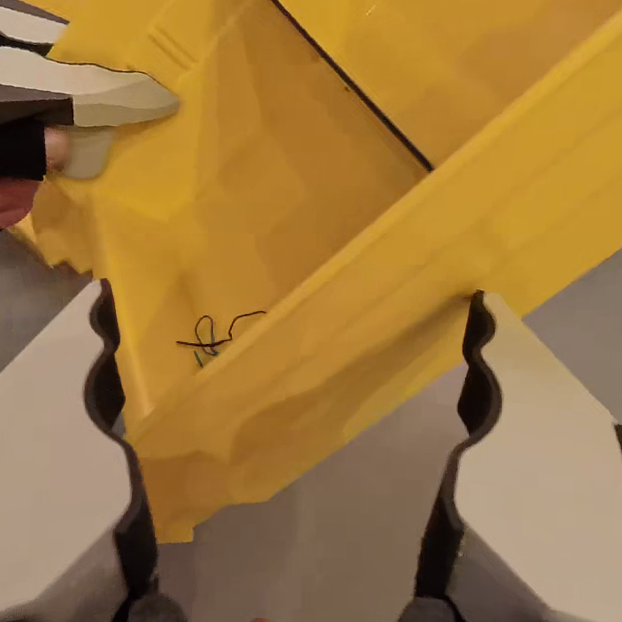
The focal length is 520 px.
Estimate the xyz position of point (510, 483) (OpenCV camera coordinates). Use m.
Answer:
(0.029, 0.025, 0.076)

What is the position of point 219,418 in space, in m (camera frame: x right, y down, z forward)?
(-0.028, 0.032, 0.152)

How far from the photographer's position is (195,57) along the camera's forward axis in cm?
26.1

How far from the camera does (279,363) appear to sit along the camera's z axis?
14.3 centimetres

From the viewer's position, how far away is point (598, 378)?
34.4 cm

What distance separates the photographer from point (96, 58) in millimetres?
251

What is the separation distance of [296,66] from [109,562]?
0.828ft

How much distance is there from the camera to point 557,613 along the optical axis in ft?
0.197

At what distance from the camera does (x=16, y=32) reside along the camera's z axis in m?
0.246

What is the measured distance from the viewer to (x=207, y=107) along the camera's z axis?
0.902ft

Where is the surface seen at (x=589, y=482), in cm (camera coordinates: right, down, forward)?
(4.0, 2.5, 7.7)

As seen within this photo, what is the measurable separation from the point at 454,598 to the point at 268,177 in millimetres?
228

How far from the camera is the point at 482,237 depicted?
133 millimetres

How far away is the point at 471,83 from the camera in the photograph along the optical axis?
22.5 centimetres
